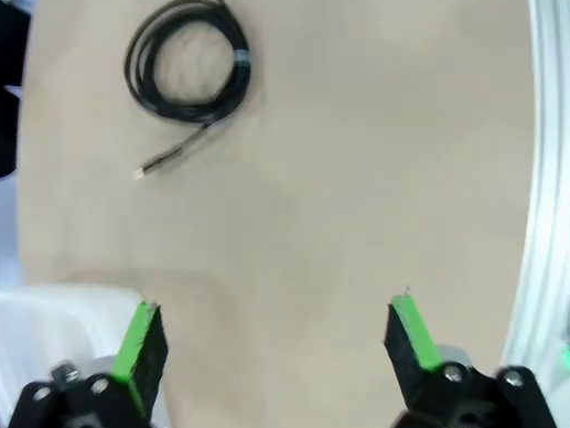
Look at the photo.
How far off is the spot at x=517, y=380 from whoever took this picture?
A) 3.4 inches B) 1.6 inches C) 0.7 inches D) 0.3 inches
A) 3.4 inches
How far is the spot at x=568, y=353 from me, looking through this camera?
A) 81.1 inches B) 18.5 inches C) 38.8 inches
B) 18.5 inches
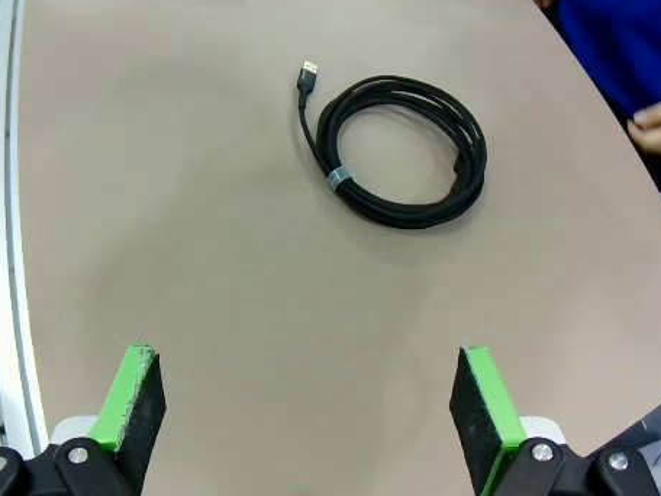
How far off is the spot at x=358, y=492 from whoever took this picture?
A) 11.9 inches B) 7.8 inches
A) 11.9 inches
How far is the spot at x=513, y=284 from me, looking through this camera?
A) 15.5 inches B) 8.2 inches
A) 15.5 inches
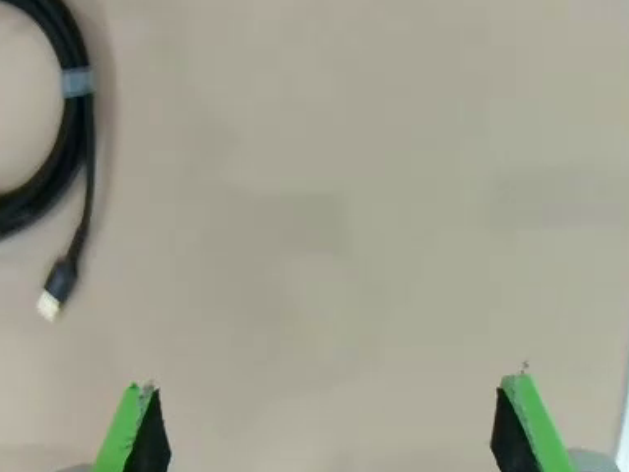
How far off is the spot at x=407, y=33 from whoever took this picture?
A) 20.2 inches B) 40.8 inches C) 10.0 inches
C) 10.0 inches
How far is the spot at x=239, y=313 from me, looking through this camera?
A) 11.6 inches B) 6.3 inches
A) 11.6 inches
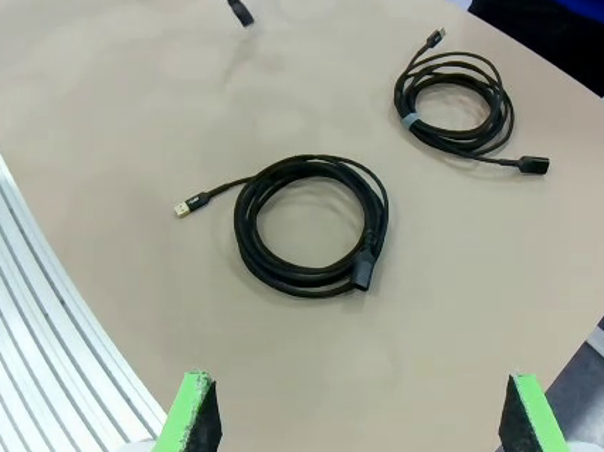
How far off is the spot at x=163, y=71 from whoever took this picture?
A) 24.3 inches B) 11.9 inches
A) 24.3 inches
How far is the spot at x=260, y=218 from me, looking through this camera?
A) 19.5 inches B) 13.9 inches
A) 19.5 inches
